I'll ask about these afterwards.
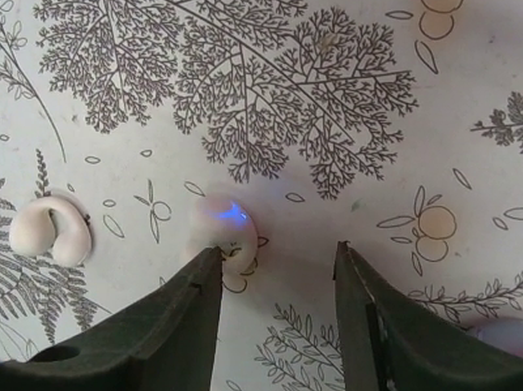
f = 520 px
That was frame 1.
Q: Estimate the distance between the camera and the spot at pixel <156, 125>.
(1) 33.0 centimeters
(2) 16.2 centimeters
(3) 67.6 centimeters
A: (2)
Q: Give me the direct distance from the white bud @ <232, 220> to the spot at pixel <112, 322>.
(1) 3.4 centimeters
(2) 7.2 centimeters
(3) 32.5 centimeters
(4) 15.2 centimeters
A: (2)
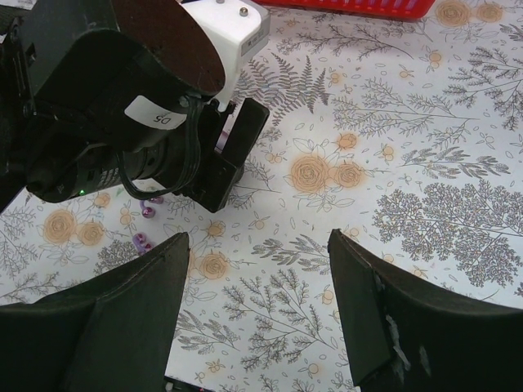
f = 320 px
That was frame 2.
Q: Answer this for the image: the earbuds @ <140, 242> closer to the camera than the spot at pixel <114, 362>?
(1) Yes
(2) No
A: (2)
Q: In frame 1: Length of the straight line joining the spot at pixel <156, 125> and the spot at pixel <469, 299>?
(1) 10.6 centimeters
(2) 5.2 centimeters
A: (1)
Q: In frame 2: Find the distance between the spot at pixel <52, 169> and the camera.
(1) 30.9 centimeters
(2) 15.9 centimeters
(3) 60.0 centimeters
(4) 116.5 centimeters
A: (2)
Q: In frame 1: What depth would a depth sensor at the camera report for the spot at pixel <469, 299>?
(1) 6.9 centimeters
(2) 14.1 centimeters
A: (2)
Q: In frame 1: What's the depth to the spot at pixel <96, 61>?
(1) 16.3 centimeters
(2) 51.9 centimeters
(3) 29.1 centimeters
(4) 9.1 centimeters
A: (1)
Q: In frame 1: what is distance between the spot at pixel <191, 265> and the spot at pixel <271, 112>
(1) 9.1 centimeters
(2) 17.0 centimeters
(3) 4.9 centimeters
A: (3)
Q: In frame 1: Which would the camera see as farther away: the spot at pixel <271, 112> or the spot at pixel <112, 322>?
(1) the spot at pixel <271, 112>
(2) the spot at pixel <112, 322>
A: (1)
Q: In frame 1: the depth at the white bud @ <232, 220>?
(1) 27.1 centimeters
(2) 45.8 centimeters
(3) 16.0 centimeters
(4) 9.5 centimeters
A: (3)
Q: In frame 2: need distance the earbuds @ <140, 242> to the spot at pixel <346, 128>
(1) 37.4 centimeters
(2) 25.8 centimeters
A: (2)
